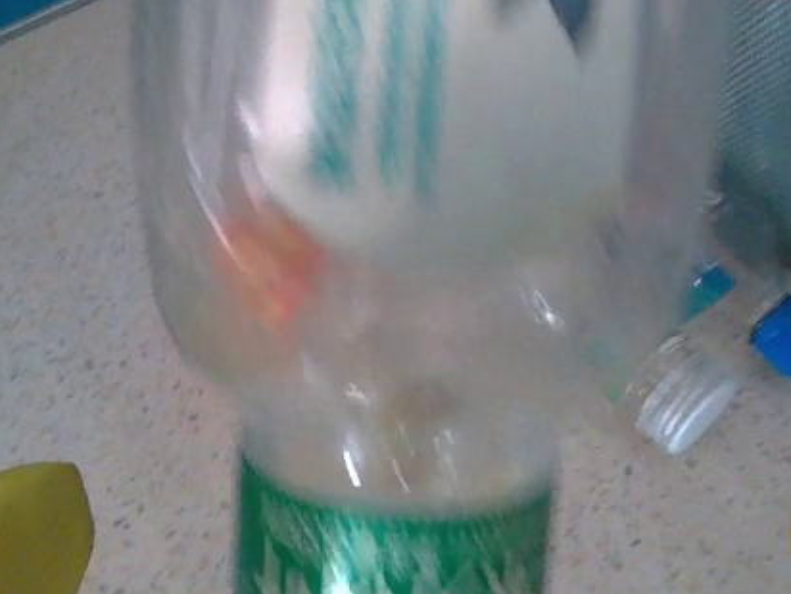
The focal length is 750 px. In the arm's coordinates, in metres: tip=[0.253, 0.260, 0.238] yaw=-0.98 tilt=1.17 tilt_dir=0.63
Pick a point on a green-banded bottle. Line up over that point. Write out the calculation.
Green-banded bottle: pixel (388, 579)
Going straight down, the gripper lands at: (440, 500)
Error right in the picture ≈ -0.005 m
Error up in the picture ≈ -0.010 m
Picture right, in the arm's axes = (cos(yaw), sin(yaw)) = (cos(-0.98), sin(-0.98)) = (0.557, -0.830)
Picture up, in the arm's axes = (-sin(yaw), cos(yaw)) = (0.830, 0.557)
Move = error right * picture right + error up * picture up = -0.005 * (0.557, -0.830) + (-0.010) * (0.830, 0.557) = (-0.011, -0.001) m
Goal = tip + move = (0.253, 0.260) + (-0.011, -0.001) = (0.242, 0.259) m
Distance to move = sqrt((-0.011)^2 + (-0.001)^2) = 0.011 m
Lined up before moving (within 0.02 m)? 0.011 < 0.02, so yes
